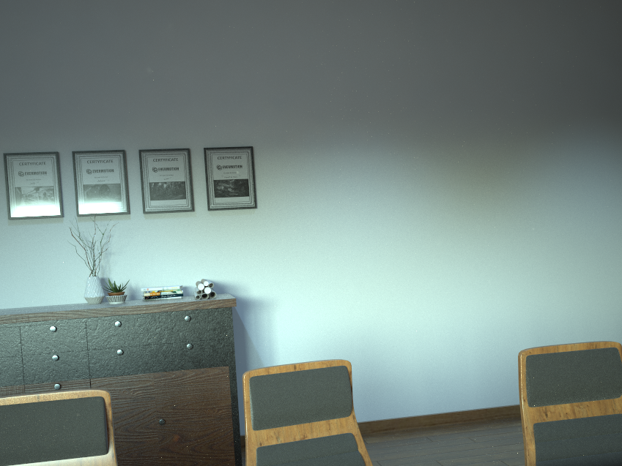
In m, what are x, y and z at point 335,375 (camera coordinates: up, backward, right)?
(-0.50, -2.25, 0.09)

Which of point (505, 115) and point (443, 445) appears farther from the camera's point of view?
point (505, 115)

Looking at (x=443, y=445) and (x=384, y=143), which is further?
(x=384, y=143)

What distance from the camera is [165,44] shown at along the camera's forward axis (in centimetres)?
505

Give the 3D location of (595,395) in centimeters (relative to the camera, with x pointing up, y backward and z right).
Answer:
(-58, -228, 101)

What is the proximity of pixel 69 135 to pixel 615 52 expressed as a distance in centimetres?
463

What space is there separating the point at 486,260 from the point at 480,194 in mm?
557

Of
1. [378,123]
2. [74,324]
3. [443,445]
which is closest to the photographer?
[74,324]

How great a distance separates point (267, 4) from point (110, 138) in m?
1.61

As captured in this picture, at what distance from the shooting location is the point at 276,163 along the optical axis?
204 inches

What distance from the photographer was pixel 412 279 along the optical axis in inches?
211

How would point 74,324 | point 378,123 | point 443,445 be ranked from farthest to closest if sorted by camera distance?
point 378,123
point 443,445
point 74,324

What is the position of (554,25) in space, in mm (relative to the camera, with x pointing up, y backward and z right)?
(1767, -5710, 2079)

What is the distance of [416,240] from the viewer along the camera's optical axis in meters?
5.39

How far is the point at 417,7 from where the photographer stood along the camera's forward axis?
5471mm

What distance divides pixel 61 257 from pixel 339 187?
2.21 m

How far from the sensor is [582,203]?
224 inches

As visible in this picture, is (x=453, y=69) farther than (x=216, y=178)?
Yes

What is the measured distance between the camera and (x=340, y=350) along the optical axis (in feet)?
17.1

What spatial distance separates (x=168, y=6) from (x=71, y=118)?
44.5 inches

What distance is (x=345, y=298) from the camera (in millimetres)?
5243

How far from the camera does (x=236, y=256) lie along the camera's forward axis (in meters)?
5.08

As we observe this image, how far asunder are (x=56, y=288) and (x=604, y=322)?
4.59 m
